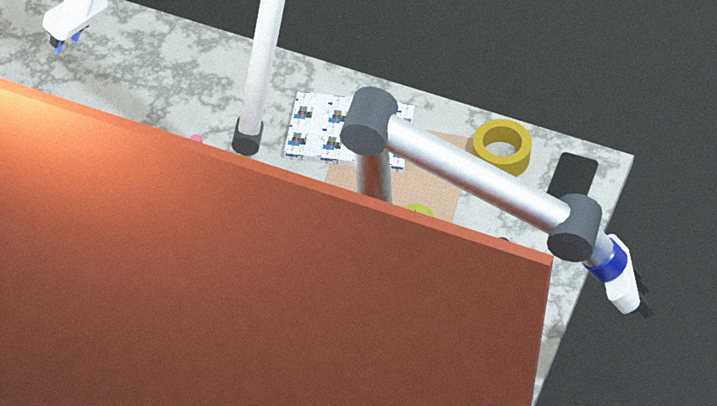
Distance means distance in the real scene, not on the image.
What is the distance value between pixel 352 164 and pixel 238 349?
0.462 metres

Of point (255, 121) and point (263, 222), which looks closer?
point (263, 222)

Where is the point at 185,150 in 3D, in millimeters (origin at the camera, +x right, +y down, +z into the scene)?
(-273, -83, 2898)

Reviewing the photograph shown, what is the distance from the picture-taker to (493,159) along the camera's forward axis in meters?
3.502

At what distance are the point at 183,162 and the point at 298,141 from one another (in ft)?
2.171

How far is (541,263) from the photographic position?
276.1 centimetres

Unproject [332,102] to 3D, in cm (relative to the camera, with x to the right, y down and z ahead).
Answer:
(-5.1, -19.8, 362.8)

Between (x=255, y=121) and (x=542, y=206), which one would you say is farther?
(x=255, y=121)

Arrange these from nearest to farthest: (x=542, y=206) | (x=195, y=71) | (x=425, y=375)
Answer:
(x=542, y=206) → (x=425, y=375) → (x=195, y=71)

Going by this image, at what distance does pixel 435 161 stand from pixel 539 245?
0.635 meters

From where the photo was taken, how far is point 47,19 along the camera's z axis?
314.1 cm

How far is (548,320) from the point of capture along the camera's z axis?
3.334 meters

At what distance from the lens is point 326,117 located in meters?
3.603

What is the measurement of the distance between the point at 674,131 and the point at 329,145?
1257 mm

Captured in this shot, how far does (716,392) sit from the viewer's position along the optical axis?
4.040 m

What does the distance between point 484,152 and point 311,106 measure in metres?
0.364

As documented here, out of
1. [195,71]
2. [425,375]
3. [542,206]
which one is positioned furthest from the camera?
[195,71]

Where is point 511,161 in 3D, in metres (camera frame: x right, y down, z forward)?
(0.291, -0.080, 3.500)

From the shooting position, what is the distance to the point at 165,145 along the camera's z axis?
9.545 ft

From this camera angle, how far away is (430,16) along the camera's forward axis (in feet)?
15.534

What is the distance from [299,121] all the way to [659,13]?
1.491 meters

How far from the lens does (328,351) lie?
3.191 m
